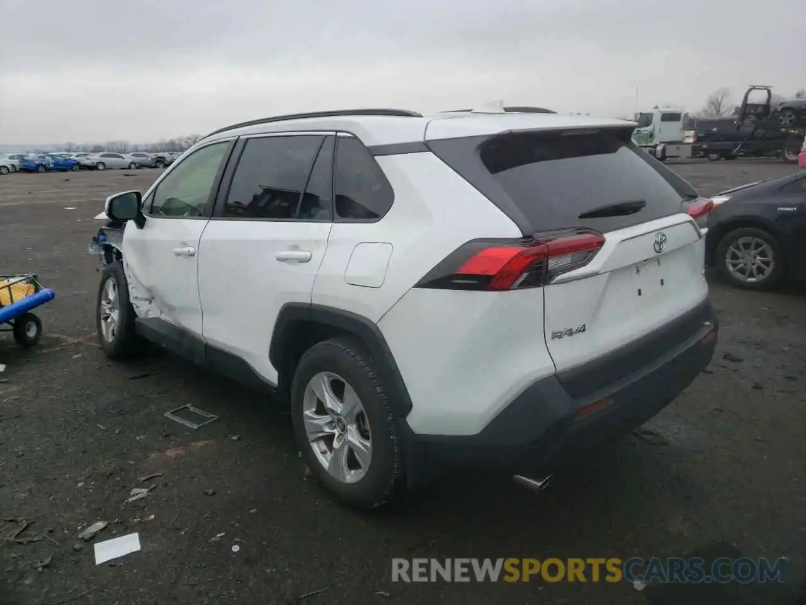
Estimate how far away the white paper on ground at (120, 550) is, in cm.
302.0
